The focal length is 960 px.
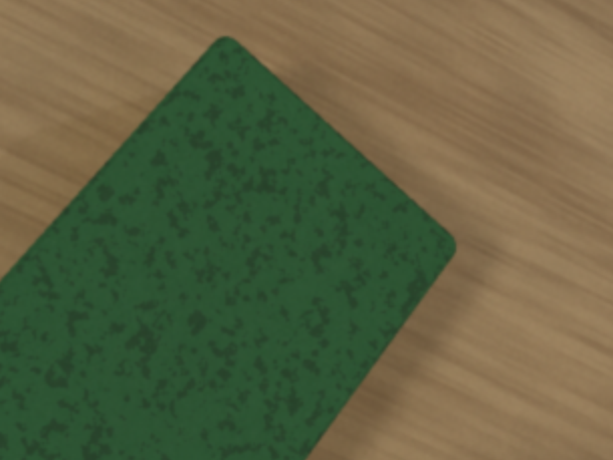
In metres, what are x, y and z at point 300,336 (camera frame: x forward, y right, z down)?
(0.172, -0.001, 0.019)

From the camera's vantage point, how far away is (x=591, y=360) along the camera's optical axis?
0.749 feet

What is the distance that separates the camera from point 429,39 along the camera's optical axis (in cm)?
22.7

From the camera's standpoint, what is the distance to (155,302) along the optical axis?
164 mm

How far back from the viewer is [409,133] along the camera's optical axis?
0.221 meters

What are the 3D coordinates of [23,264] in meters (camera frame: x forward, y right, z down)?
(0.157, -0.047, 0.006)

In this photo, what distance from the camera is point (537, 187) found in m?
0.231

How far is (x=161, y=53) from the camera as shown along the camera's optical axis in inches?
8.00

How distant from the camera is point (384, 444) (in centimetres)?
20.7

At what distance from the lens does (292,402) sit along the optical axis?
0.556ft
